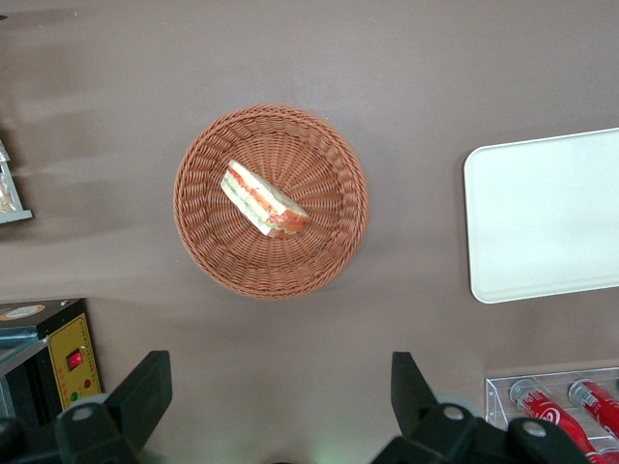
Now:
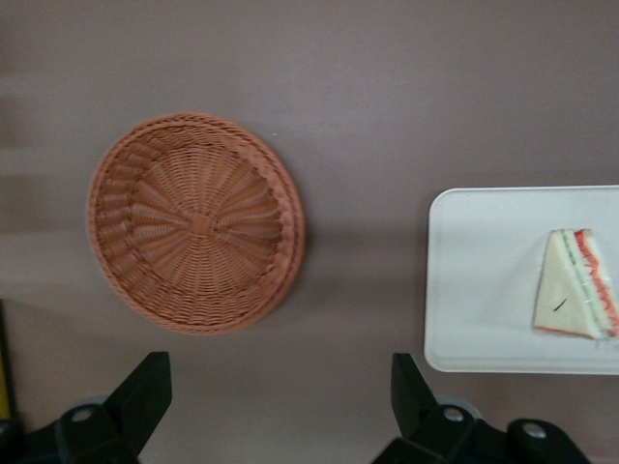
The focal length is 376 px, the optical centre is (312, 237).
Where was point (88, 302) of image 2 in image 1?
[168, 288]
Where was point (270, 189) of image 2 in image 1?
[329, 165]
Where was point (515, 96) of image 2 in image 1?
[522, 66]
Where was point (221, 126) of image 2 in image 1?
[290, 113]
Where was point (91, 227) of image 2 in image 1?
[178, 215]
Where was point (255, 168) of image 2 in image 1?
[315, 148]
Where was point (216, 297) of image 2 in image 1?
[288, 266]
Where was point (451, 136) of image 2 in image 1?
[474, 104]
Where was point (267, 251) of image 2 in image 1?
[331, 219]
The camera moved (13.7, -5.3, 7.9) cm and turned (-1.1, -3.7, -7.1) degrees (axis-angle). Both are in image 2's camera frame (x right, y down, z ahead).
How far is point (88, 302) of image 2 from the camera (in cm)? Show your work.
In image 1: (168, 288)
Lens distortion: small
Corrected for the turn = (168, 288) rotated by (1.1, 3.7, 7.1) degrees = (191, 263)
Shift in x = 191 − 88 = 103 px
Pixels from centre = 191 − 312 = -121 px
Depth = (focal length × move right − pixels from centre × move ahead) ÷ shift = (376 × 13.7 − (-121) × 7.9) ÷ 103 = (5151.2 − (-955.9)) ÷ 103 = 6107.1 ÷ 103 = 59.3 cm
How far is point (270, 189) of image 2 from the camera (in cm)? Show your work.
In image 1: (329, 165)
Lens distortion: small
Corrected for the turn = (329, 165) rotated by (1.1, 3.7, 7.1) degrees = (363, 161)
Shift in x = 363 − 270 = 93 px
Pixels from centre = 363 − 312 = 51 px
Depth = (focal length × move right − pixels from centre × move ahead) ÷ shift = (376 × 13.7 − 51 × 7.9) ÷ 93 = (5151.2 − 402.9) ÷ 93 = 4748.3 ÷ 93 = 51.1 cm
